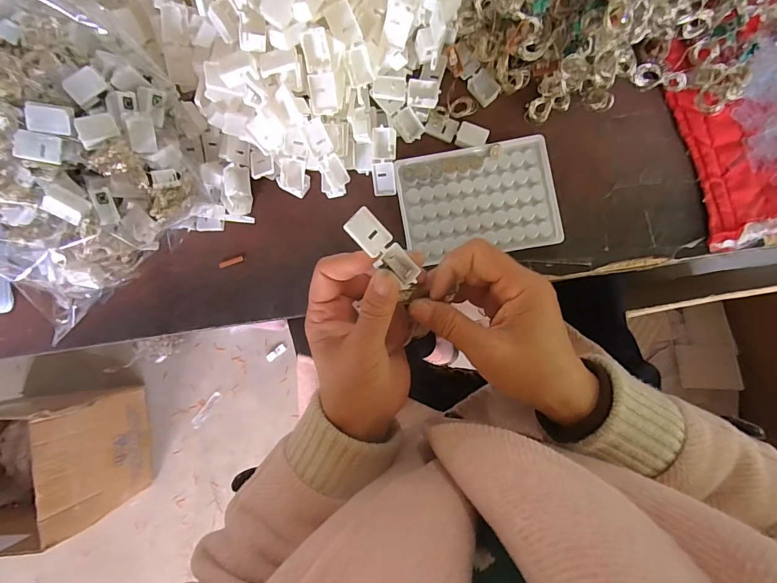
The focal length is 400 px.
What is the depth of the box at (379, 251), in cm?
24.9
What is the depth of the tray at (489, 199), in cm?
34.1
